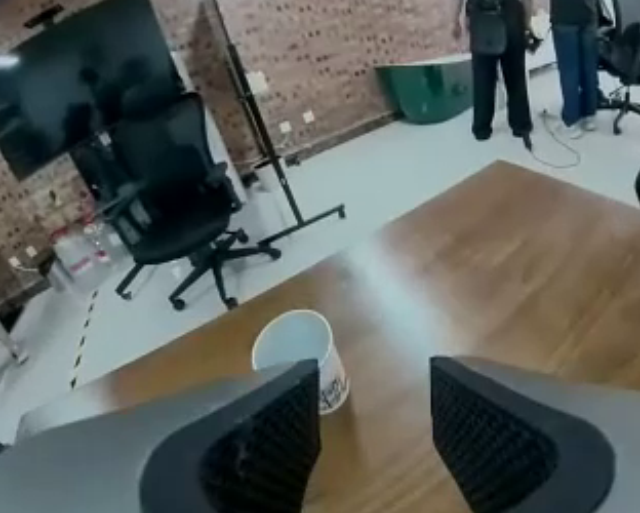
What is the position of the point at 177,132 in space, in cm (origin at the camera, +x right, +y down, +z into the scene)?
(-79.1, -64.3, 155.4)

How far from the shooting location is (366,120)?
293.5cm

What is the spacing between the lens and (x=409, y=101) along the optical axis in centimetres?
258.8

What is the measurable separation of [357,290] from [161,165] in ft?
5.323

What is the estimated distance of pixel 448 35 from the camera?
9.021 ft

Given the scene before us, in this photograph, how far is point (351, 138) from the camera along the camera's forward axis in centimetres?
296.2

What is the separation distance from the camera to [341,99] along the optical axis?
275.4cm

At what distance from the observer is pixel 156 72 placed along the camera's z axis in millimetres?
1551

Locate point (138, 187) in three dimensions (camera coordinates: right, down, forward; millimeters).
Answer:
(-1047, -358, 1663)

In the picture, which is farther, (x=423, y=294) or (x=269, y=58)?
(x=269, y=58)

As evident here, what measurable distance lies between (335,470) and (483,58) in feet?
7.955

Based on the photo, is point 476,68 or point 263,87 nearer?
point 263,87

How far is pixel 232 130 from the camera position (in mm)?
2578

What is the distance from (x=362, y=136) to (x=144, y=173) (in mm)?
2073

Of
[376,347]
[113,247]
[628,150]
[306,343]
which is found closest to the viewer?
[306,343]

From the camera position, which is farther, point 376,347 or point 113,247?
point 113,247

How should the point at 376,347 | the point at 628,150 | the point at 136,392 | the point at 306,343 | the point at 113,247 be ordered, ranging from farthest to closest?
1. the point at 113,247
2. the point at 628,150
3. the point at 136,392
4. the point at 376,347
5. the point at 306,343

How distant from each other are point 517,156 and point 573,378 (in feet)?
6.844

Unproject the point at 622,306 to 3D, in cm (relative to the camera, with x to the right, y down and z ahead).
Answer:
(31.5, 6.9, 24.1)

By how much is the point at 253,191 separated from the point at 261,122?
1.253 meters

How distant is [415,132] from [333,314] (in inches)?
106.20

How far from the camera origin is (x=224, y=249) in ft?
5.951

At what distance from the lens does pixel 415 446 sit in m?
0.248
